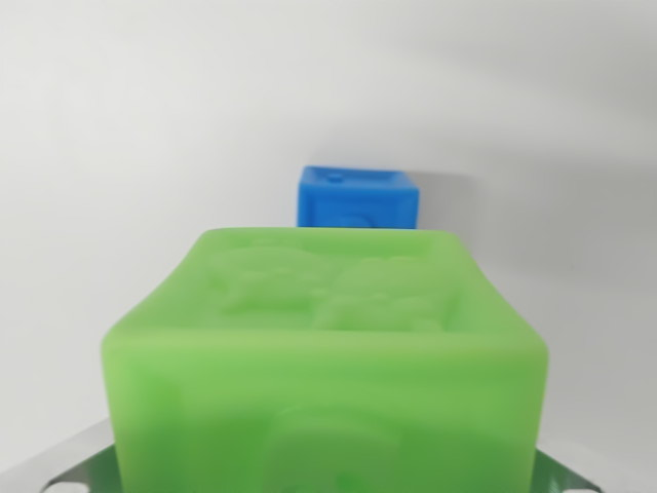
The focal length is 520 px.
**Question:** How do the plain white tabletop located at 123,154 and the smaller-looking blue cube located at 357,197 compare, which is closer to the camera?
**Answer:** The smaller-looking blue cube.

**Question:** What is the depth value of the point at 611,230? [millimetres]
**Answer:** 285 mm.

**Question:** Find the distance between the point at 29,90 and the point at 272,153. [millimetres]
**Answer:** 125 mm.

